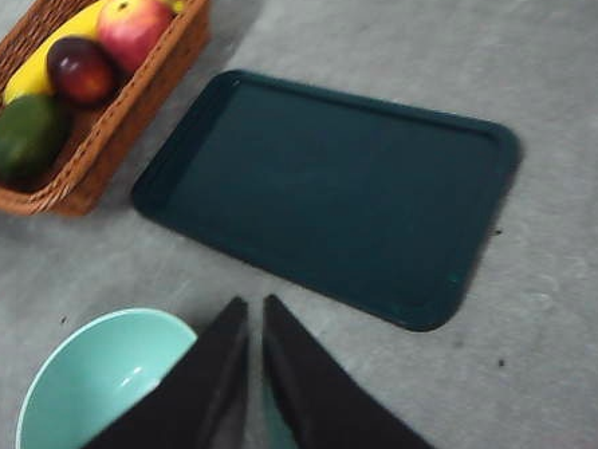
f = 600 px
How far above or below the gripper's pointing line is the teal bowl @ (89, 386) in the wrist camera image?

down: 195 millimetres

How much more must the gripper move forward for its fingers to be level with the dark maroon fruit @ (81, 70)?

418 millimetres

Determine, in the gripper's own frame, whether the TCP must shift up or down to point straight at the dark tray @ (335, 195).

down

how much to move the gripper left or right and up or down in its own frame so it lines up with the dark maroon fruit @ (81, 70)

left: 148 millimetres, down: 37 millimetres

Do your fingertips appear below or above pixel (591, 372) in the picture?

above

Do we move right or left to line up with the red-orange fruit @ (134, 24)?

left

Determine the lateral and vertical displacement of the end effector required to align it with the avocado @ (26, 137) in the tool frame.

left: 189 millimetres, down: 85 millimetres

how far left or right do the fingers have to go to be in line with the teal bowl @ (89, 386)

left: 104 millimetres

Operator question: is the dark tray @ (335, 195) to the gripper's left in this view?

no

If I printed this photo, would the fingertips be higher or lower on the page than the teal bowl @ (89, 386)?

higher

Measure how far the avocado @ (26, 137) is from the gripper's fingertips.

432 millimetres

